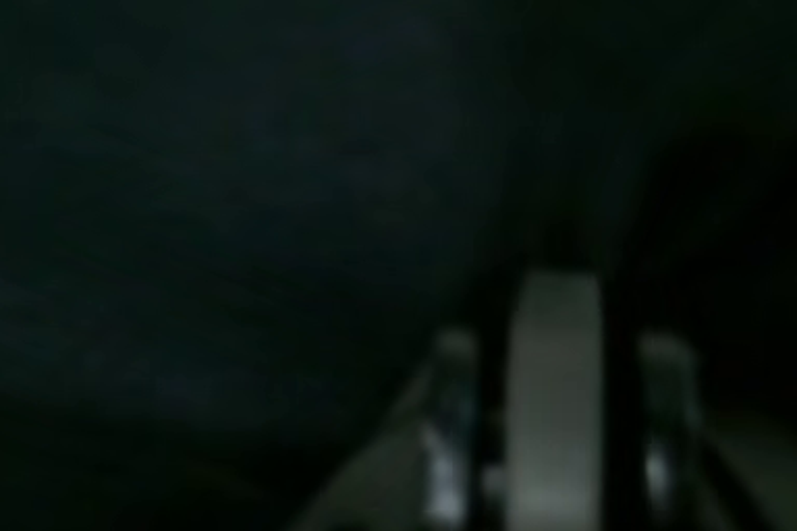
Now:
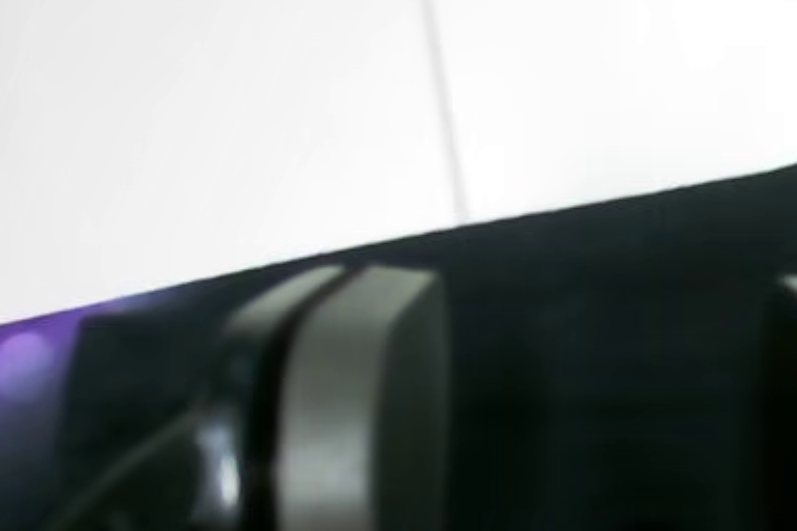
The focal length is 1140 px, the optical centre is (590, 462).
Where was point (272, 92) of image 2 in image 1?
out of view
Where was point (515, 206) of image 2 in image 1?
out of view
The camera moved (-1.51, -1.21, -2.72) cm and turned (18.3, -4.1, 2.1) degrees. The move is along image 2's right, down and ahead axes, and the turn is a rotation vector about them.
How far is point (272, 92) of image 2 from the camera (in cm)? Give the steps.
Same point in image 1: out of view, so can't triangulate
Estimated depth ≈ 21.2 cm
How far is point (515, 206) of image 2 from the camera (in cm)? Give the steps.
Same point in image 1: out of view, so can't triangulate
Estimated depth ≈ 19.6 cm
